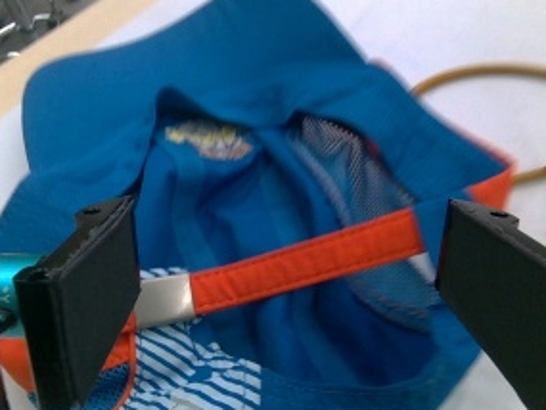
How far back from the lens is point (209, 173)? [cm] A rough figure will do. 18
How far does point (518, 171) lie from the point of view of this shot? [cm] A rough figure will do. 21
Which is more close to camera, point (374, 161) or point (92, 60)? point (374, 161)
